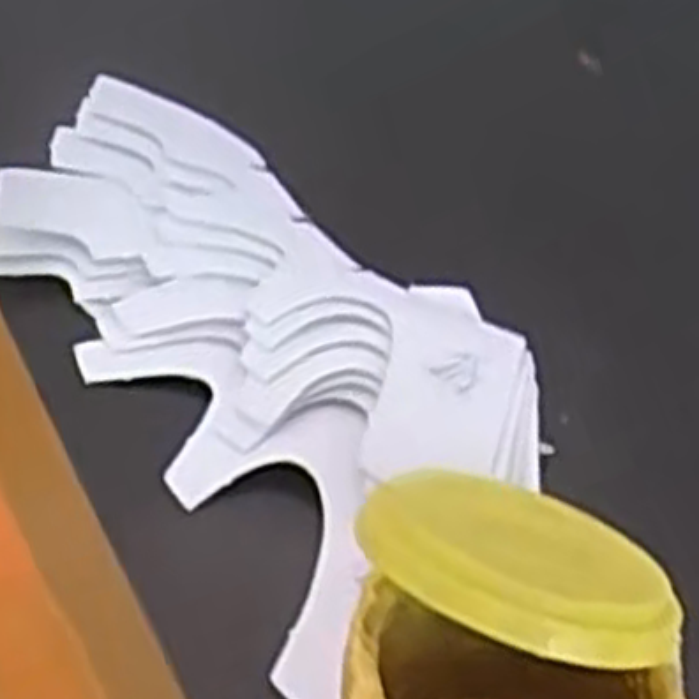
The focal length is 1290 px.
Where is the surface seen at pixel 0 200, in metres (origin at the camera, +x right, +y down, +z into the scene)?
(-0.118, -0.051, 0.434)

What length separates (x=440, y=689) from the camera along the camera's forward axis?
311 millimetres

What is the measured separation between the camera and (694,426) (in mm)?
407

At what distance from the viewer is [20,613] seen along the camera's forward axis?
0.35 m

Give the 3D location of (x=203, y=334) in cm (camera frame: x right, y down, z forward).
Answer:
(-4.6, -0.5, 41.2)

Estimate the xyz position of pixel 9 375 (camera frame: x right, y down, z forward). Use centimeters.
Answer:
(-10.8, 0.8, 41.1)

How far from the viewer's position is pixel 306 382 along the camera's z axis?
39.2 centimetres

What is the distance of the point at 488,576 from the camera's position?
9.59 inches

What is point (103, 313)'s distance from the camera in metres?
0.42

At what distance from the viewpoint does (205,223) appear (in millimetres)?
440

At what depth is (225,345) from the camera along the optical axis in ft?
1.34

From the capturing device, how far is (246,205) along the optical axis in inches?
17.87
